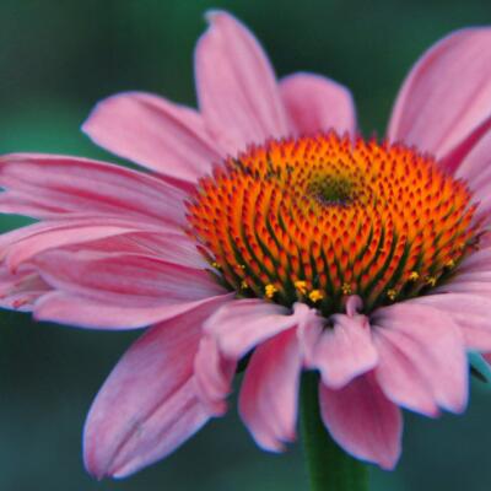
Q: If you measured the spiky central cone with a tape, what would you get along its longest side? Roughly is fine.
A: 4 cm.
Q: what is distance of the spiky central cone to the camera
Roughly is fine.
A: 21 cm.
